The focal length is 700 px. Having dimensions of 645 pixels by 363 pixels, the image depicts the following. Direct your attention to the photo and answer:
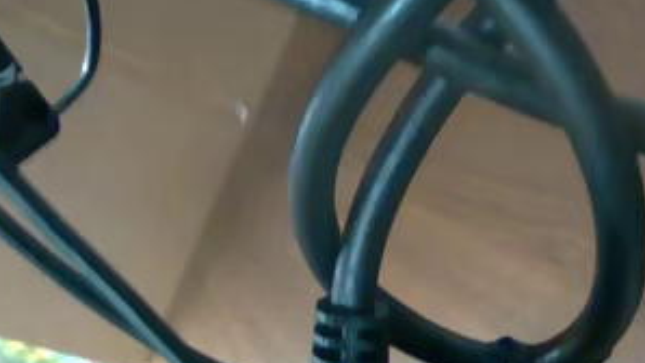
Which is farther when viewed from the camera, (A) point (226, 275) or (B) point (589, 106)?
(A) point (226, 275)

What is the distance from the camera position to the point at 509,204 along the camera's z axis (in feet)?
1.463

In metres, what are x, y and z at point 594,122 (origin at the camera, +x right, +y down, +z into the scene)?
(0.031, -0.007, 0.079)

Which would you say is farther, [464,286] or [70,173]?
[70,173]

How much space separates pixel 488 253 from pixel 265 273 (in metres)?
0.349

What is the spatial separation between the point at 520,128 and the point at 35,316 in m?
0.728

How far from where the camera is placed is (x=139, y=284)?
0.980 meters

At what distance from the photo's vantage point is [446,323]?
45.6cm

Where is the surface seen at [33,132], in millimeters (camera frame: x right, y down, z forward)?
(-86, -14, 214)

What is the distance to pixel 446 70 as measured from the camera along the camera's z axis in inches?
3.33

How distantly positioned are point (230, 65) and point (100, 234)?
0.934 feet

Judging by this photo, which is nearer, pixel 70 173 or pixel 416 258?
pixel 416 258

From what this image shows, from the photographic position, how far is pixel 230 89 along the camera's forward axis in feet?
3.180

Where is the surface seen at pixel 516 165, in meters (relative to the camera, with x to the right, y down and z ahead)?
(0.127, -0.010, 0.455)

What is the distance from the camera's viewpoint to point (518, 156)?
45.5 centimetres

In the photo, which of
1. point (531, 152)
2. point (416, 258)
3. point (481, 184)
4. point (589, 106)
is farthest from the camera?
point (416, 258)

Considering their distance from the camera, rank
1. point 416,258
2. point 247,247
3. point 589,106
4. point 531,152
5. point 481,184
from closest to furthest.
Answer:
point 589,106 → point 531,152 → point 481,184 → point 416,258 → point 247,247

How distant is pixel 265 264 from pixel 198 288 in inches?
7.80

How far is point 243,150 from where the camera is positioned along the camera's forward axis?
96.7 cm

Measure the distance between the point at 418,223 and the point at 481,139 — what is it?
3.15 inches

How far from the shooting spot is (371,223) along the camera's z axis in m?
0.098

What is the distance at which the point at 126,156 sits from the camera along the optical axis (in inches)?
36.92

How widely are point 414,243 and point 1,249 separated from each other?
61.5 cm
